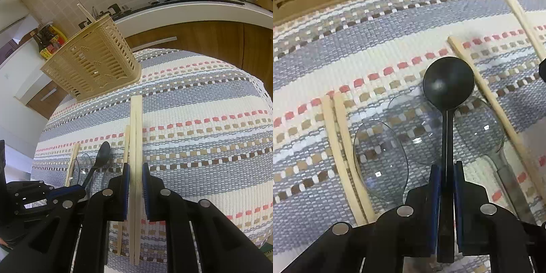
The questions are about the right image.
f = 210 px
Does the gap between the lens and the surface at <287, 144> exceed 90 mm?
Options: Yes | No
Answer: Yes
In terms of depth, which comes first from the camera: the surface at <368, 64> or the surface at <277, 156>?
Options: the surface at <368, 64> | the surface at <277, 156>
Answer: the surface at <277, 156>
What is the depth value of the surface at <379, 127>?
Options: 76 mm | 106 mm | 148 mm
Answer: 148 mm
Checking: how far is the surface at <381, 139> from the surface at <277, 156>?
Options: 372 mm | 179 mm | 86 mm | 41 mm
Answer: 86 mm
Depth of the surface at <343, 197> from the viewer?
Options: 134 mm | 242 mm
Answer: 134 mm
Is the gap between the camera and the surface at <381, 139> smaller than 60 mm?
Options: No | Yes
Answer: No
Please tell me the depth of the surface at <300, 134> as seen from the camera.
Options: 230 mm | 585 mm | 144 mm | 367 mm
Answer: 144 mm
